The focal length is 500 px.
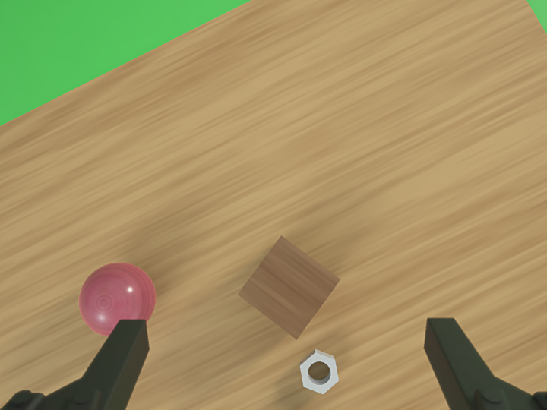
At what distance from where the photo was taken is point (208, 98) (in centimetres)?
29.6

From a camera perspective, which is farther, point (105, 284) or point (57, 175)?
point (57, 175)

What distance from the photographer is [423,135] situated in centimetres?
28.7

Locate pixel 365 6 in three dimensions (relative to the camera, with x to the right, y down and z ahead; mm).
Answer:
(55, -119, 296)

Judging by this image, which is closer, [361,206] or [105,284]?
[105,284]

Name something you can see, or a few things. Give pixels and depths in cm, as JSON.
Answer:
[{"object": "block", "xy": [289, 287], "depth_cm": 24.6}, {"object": "ball", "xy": [116, 297], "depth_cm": 24.8}, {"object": "nut", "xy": [322, 383], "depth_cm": 26.8}]

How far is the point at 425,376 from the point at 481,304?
51 millimetres

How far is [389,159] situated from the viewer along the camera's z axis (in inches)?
11.28

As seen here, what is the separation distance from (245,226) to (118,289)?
79 mm

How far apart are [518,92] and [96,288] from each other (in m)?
0.257

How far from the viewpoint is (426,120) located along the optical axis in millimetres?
287

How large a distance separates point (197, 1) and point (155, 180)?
11.3cm

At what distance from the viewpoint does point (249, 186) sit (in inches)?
11.39

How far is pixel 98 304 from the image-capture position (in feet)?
0.811

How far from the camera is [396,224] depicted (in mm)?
283

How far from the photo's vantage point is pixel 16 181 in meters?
0.297

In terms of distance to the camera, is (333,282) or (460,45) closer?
(333,282)

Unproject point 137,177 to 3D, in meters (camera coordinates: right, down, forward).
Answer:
(-0.080, -0.016, 0.293)
